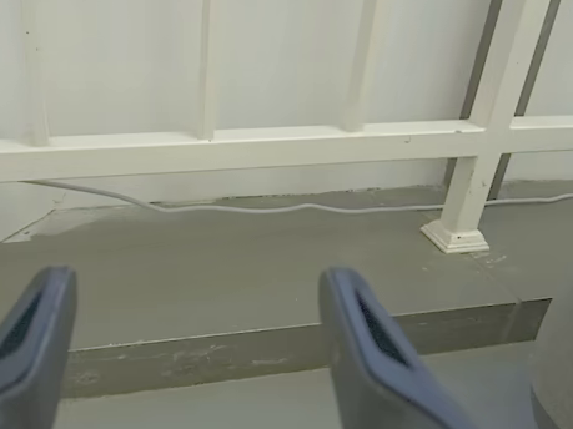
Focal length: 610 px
Say the depth of the spot at (x=521, y=318). [meters] Just the number.
=> 0.850
How far away from the viewer does the spot at (x=224, y=298) sit, in meters? Just the number.
=> 0.759
Which is closer: the spot at (x=55, y=82), the spot at (x=403, y=212)?
=> spot at (x=55, y=82)
Estimate the real-world distance between the spot at (x=224, y=298) and the spot at (x=164, y=206). [meters] Just the number.
=> 0.236
Given the spot at (x=426, y=293) and the spot at (x=539, y=252), return the one closer to the camera.
=> spot at (x=426, y=293)
Find the distance between the spot at (x=164, y=206) and the camera. [meters] Just the number.
=> 0.931
